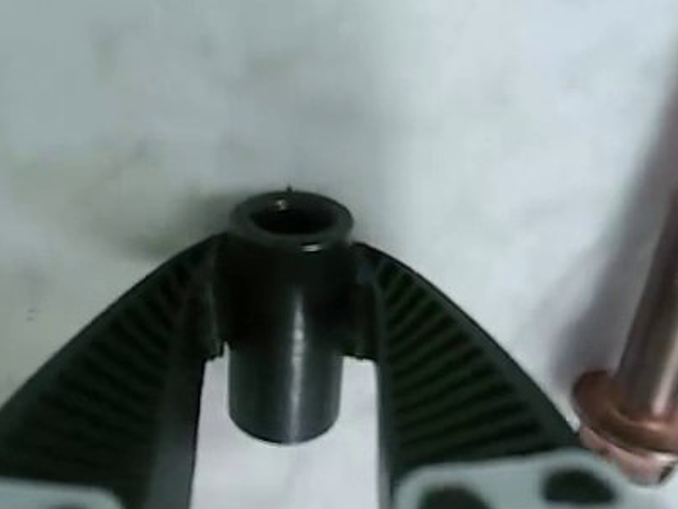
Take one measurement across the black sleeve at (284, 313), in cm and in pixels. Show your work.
True size: about 4.3 cm
Edges: (284, 192), (284, 443)
Size in pixels = 443 - 192 = 251 px
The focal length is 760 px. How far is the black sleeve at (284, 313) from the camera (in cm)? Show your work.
Depth = focal length * true size / size in pixels = 760 * 4.3 / 251 = 13.0 cm
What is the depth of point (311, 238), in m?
0.12
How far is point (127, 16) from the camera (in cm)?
12.1
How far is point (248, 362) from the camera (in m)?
0.13
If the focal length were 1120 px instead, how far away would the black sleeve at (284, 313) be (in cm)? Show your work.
Depth = focal length * true size / size in pixels = 1120 * 4.3 / 251 = 19.2 cm
